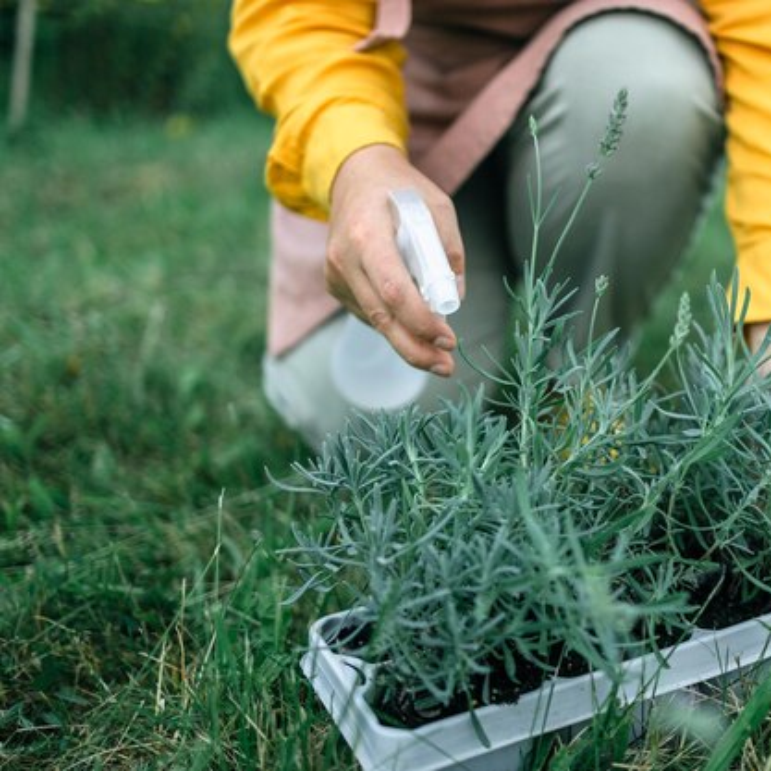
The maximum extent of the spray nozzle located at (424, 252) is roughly 7.7 cm.
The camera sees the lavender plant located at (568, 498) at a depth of 86.9 cm.
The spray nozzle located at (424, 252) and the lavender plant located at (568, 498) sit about 17.5 cm from each other.
